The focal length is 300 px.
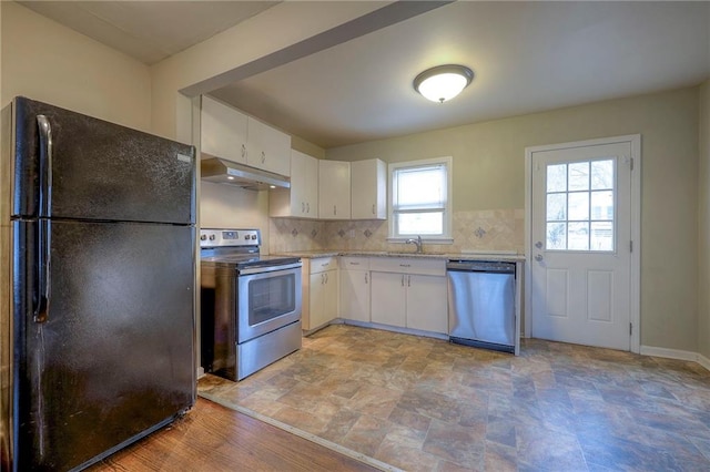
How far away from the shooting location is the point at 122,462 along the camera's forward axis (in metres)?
1.46

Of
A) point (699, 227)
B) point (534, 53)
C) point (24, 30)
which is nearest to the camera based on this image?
point (24, 30)

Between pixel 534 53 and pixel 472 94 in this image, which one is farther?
pixel 472 94

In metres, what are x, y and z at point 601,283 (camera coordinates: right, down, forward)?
(2.38, 0.46, 2.90)

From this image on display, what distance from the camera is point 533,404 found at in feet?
6.36

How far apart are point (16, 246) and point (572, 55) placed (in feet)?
10.8

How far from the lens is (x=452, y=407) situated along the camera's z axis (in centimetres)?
191

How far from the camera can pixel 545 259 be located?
3105 mm

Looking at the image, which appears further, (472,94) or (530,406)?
(472,94)

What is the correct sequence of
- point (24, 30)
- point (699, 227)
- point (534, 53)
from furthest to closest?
point (699, 227), point (534, 53), point (24, 30)

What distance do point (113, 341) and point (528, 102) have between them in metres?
3.64

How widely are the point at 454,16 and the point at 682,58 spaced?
1.85 m

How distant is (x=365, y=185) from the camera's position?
150 inches

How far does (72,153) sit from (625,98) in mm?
4130

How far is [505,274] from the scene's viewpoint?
2.74m

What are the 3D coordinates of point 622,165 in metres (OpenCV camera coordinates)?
(2.52, -0.66, 2.82)

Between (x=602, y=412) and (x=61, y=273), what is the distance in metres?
2.98

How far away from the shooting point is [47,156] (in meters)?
1.22

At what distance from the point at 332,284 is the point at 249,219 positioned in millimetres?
1173

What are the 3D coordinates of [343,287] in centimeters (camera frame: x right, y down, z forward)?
(-14, 62, 360)

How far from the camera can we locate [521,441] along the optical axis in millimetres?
1600

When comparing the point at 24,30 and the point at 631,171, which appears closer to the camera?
the point at 24,30

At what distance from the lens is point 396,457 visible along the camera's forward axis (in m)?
1.49
